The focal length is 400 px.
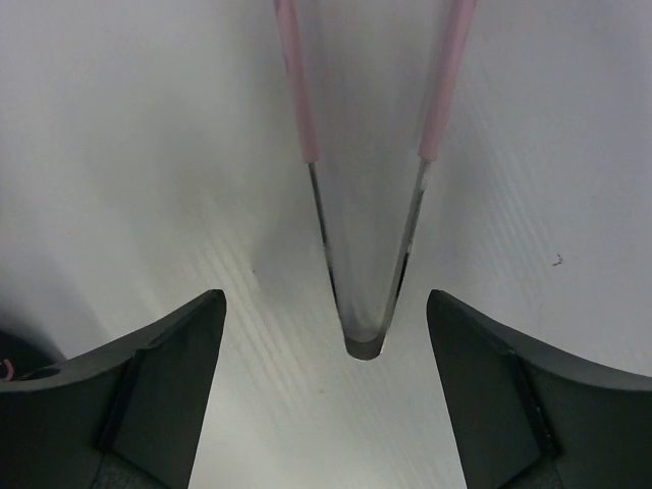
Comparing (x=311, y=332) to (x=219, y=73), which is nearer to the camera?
(x=219, y=73)

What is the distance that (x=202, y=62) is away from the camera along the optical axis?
15.7 centimetres

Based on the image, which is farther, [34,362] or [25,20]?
[34,362]

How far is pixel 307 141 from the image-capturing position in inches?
6.33

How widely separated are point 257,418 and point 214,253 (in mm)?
83

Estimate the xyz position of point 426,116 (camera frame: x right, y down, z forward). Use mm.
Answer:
(38, -52, 156)

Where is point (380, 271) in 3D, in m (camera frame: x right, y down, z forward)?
(0.022, 0.010, 0.171)

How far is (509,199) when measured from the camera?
161mm

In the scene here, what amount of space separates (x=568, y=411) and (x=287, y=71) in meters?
0.144

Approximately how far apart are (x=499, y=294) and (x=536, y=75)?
8.8cm

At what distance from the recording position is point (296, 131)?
0.160 meters

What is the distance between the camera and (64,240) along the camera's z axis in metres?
0.178

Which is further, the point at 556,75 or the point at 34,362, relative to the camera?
the point at 34,362

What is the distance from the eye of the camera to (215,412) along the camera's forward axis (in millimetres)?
192

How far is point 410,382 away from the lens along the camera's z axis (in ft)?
0.596

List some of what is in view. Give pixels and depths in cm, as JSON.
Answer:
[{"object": "white table", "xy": [122, 153], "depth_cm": 16.7}]

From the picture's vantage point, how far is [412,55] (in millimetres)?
151

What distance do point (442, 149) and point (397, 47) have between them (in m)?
0.042
